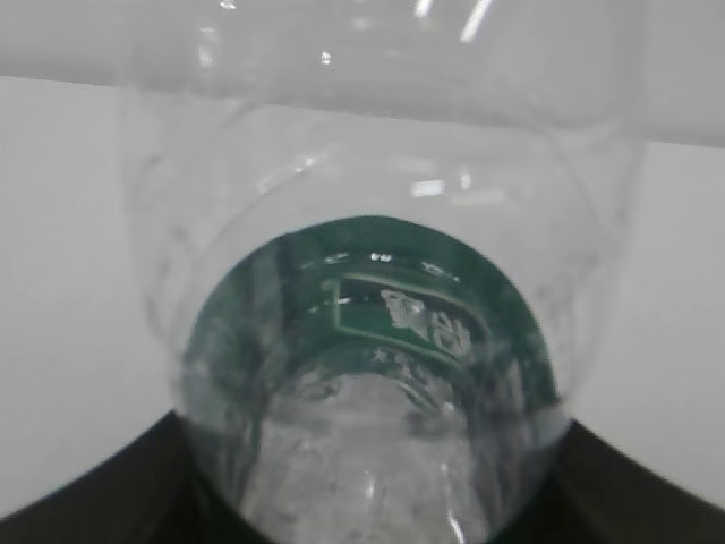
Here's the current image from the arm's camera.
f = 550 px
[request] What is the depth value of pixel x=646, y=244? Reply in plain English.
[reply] 269 mm.
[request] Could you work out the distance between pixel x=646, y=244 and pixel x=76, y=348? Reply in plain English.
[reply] Straight line: 255 mm.
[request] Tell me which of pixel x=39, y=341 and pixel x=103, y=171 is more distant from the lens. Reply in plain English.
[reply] The farther one is pixel x=103, y=171.
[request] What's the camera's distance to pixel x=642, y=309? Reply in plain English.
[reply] 235 mm.
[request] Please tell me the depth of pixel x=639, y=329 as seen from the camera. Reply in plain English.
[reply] I'd estimate 227 mm.
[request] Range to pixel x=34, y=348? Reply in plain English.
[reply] Depth: 215 mm.
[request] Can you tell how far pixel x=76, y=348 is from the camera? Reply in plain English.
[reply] That's 215 mm.
